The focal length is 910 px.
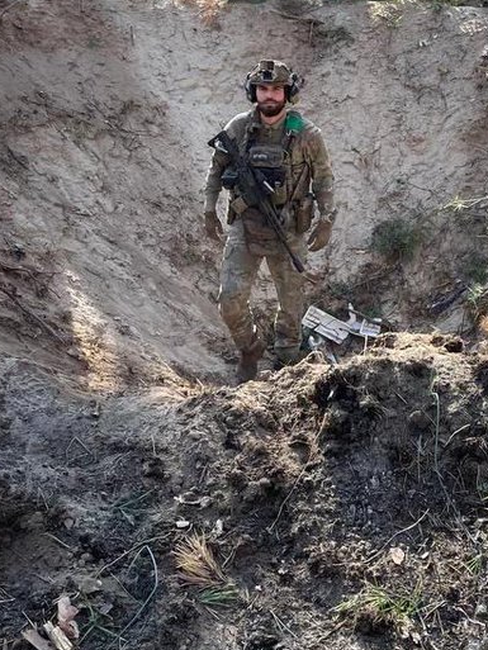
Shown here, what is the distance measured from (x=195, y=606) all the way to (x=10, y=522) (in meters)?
0.64

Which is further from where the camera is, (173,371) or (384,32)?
(384,32)

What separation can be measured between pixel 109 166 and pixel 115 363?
2.42 m

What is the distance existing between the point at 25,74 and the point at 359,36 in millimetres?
2840

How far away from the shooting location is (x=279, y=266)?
19.0 ft

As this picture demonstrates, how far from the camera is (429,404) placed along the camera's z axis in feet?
10.4

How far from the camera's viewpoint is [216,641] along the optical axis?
2.71 meters

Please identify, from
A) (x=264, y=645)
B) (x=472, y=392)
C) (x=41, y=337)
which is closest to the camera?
(x=264, y=645)

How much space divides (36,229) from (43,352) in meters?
1.42

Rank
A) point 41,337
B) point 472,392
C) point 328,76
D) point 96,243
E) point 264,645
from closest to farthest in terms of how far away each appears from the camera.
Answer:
point 264,645
point 472,392
point 41,337
point 96,243
point 328,76

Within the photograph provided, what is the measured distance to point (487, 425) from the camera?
122 inches

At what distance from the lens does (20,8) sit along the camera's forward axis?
699cm

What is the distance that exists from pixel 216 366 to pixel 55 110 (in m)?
2.39

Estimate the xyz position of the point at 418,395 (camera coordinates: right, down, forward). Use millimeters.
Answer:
(621, 247, 3215)

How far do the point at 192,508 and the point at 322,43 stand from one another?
5578mm

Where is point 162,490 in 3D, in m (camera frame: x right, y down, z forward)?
(-0.27, 0.56, 3.16)

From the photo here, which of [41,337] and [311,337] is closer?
[41,337]

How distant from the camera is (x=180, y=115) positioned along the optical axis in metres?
7.46

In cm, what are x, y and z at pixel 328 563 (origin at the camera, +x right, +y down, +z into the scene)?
(27, 73, 287)

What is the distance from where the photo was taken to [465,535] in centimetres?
287

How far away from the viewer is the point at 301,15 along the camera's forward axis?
7806 millimetres

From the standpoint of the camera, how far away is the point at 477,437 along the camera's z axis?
3063mm
